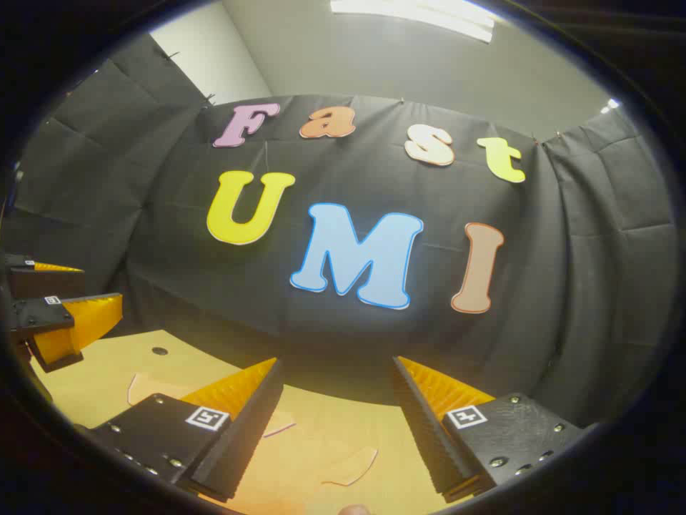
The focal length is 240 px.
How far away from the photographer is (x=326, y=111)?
0.846m

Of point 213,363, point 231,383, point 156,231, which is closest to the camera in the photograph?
point 231,383

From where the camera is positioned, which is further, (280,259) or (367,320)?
(280,259)

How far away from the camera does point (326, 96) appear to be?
2.838 feet

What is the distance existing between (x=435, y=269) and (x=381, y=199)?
292mm

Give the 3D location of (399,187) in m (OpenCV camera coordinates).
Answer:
(0.184, -0.261, 0.697)

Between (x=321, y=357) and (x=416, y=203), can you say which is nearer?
(x=321, y=357)

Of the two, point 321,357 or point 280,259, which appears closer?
point 321,357

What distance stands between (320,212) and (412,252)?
315 millimetres

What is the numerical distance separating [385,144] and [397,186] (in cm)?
22.8

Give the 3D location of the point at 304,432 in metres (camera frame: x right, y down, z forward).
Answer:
(-0.086, 0.459, 0.371)

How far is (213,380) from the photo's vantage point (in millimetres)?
479

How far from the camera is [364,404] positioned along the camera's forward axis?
56.0cm

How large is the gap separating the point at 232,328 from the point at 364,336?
0.414 meters

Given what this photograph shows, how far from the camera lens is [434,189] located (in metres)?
0.679

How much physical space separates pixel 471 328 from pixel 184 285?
3.185 ft

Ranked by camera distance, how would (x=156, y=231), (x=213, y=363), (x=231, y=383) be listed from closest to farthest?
(x=231, y=383)
(x=213, y=363)
(x=156, y=231)

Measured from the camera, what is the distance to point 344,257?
656mm

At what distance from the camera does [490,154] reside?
2.305 feet

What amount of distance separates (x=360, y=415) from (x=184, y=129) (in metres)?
1.677

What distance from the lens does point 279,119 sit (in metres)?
0.840

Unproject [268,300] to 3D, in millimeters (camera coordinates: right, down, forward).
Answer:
(-224, 144, 645)

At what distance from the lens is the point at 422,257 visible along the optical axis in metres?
0.628
